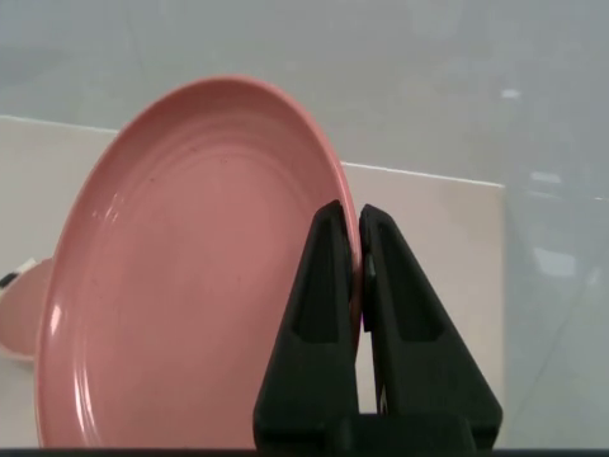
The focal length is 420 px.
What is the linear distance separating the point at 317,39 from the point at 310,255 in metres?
0.553

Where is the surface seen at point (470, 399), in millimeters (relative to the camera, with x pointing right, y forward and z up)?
(28, 67, -29)

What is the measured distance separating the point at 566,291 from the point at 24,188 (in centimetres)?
91.3

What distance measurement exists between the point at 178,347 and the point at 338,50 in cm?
51.8

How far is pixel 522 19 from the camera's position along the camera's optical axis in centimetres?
46.9

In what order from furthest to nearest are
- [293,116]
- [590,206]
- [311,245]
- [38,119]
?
[38,119], [590,206], [293,116], [311,245]

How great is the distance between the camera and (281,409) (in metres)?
0.065

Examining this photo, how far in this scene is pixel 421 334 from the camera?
0.267 feet

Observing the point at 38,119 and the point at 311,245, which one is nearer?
the point at 311,245

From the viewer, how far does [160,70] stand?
28.37 inches

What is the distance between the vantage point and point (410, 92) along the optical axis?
57.1cm

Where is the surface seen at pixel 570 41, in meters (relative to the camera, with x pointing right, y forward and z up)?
(0.312, 0.462, 0.220)

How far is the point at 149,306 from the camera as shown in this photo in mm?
176

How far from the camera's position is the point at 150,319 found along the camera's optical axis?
17.5 cm

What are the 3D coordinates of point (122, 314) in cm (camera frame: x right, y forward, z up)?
(-8.0, 18.2, -3.8)

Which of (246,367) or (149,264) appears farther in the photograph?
(149,264)

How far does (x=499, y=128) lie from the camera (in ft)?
1.816

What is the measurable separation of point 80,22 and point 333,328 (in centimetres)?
84.6

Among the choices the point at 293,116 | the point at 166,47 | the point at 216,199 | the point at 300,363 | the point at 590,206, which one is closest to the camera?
the point at 300,363

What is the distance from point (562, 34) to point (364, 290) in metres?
0.522

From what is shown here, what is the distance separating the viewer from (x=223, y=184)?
0.163 metres

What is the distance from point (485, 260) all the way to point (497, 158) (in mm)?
192

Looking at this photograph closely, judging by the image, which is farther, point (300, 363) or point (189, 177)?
point (189, 177)
